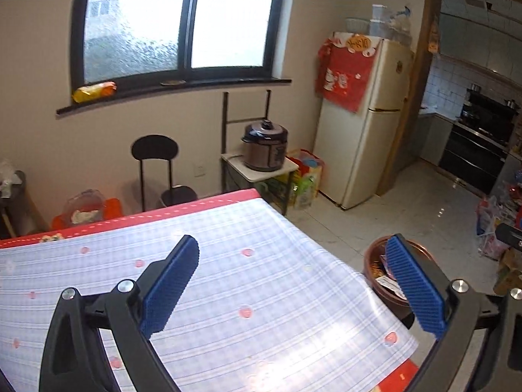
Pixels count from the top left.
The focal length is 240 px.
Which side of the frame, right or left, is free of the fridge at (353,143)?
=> Left.
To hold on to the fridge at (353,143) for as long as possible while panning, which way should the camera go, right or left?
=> Right.
